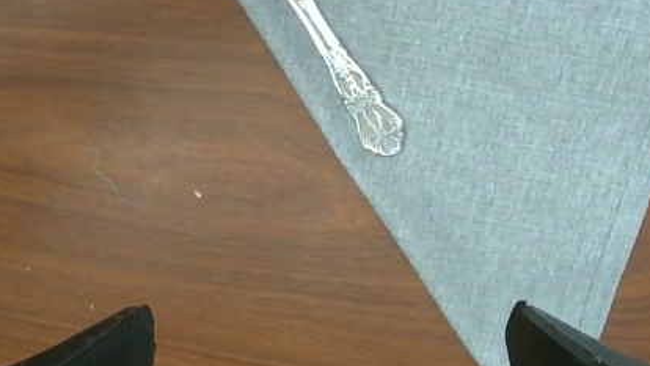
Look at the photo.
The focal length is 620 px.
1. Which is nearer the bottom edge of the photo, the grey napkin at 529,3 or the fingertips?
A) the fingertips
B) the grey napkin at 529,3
A
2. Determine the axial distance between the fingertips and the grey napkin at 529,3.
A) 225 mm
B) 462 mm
A
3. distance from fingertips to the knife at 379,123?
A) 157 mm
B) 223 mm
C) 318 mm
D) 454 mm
B
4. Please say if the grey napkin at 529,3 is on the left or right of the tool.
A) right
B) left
A
